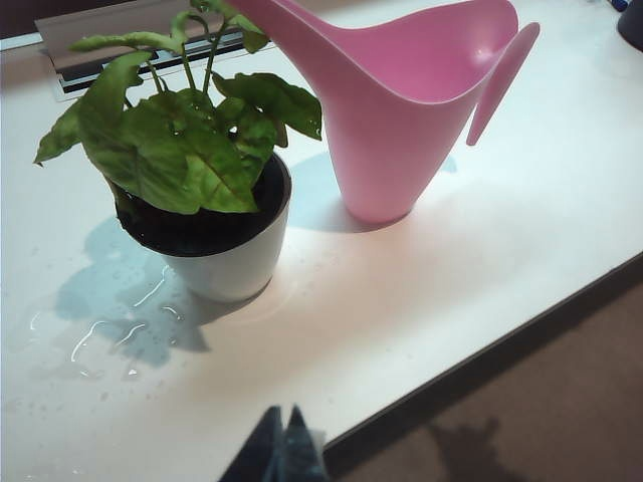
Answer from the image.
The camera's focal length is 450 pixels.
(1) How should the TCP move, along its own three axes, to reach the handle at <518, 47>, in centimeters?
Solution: right 16.6 centimeters, up 3.5 centimeters, forward 35.8 centimeters
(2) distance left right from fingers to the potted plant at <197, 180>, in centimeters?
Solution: left 6.9 centimeters
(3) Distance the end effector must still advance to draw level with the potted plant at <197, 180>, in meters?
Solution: 0.182 meters
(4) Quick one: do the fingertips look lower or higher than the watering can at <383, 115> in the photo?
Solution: lower
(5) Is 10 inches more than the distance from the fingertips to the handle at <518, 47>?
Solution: no
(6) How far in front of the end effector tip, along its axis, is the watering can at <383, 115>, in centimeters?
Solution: 29.8 centimeters
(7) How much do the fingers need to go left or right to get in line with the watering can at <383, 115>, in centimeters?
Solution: right 4.8 centimeters
